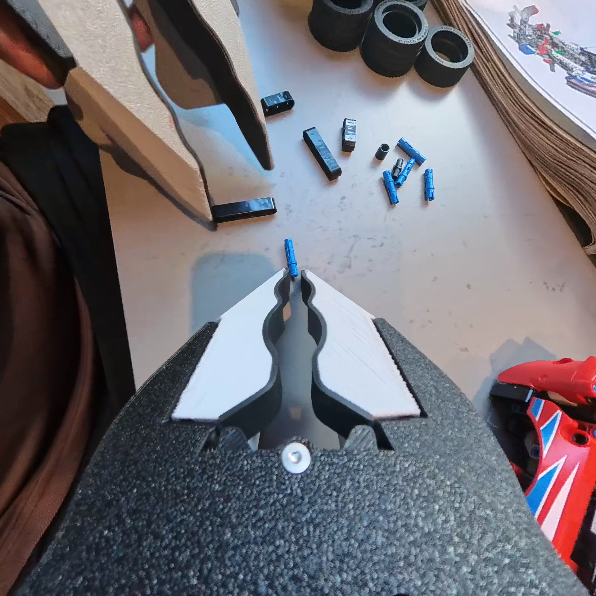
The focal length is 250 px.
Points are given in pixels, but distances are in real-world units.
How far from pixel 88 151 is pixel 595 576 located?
421 millimetres

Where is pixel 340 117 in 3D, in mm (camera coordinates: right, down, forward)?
(32, -132, 183)

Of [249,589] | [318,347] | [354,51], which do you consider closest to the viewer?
[249,589]

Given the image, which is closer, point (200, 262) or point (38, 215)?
point (200, 262)

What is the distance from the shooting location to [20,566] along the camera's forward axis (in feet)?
0.563

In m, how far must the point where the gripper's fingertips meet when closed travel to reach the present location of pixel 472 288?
0.119

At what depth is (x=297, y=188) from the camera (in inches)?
6.60

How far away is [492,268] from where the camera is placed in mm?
174

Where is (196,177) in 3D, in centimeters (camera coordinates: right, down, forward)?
(-4.5, -5.3, 11.1)

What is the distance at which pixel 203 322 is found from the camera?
0.470ft

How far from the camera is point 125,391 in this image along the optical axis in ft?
0.657

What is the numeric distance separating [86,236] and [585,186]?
0.393 meters

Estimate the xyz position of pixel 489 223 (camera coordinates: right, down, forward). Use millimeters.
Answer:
(139, -54, 181)

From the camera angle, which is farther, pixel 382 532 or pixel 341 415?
pixel 341 415

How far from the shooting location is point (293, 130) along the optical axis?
176mm

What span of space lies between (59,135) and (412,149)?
0.328 m

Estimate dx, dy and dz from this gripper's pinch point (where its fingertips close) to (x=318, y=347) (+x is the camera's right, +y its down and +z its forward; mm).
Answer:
(8, 32, -63)

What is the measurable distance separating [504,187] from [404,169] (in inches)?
3.23

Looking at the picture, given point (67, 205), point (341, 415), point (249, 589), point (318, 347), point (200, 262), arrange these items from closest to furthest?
point (249, 589) < point (341, 415) < point (318, 347) < point (200, 262) < point (67, 205)

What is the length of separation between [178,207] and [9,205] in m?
0.148

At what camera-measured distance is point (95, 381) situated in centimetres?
20.3

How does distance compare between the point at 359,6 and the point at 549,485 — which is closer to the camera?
the point at 549,485

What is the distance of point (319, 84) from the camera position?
187mm

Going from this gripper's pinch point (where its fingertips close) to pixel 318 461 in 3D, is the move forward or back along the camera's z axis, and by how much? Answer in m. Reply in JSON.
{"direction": "back", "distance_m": 0.102}

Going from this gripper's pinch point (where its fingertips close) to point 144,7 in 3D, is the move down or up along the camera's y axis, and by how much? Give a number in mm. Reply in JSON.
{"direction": "up", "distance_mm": 119}

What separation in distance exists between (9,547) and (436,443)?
0.291m

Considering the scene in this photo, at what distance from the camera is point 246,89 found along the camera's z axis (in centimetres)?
12.4
